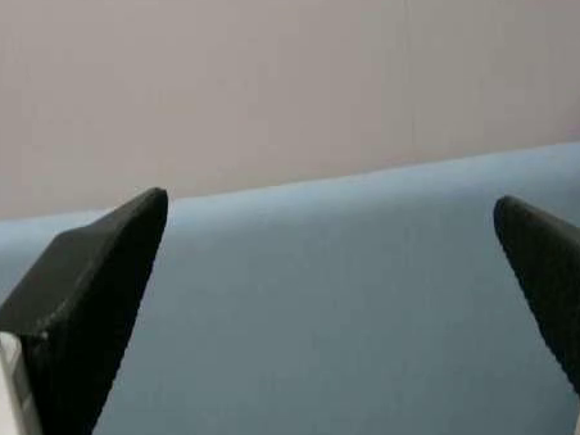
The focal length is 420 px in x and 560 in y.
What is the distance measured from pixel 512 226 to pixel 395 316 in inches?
23.38

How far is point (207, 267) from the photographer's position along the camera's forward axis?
0.72 m

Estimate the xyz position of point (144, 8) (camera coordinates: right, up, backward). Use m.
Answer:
(-0.274, 0.295, -0.781)

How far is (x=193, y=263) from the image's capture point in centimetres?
71.9

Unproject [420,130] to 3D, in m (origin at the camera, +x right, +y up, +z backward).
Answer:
(0.244, 0.122, -0.771)

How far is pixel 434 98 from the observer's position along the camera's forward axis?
0.76 meters

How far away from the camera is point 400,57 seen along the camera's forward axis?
75.2 cm

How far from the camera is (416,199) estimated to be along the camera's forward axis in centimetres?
66.6

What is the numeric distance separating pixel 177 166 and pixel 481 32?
1.959 feet

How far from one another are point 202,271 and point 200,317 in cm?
6.1

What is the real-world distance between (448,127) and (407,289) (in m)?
0.25

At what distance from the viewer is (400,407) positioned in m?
0.71

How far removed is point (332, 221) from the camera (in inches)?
26.85

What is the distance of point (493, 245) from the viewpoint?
2.154ft

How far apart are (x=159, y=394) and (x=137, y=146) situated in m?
0.36

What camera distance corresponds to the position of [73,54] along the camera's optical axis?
31.71 inches

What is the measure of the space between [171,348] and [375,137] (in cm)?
46.9

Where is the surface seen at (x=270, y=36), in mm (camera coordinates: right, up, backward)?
(-36, 251, -769)
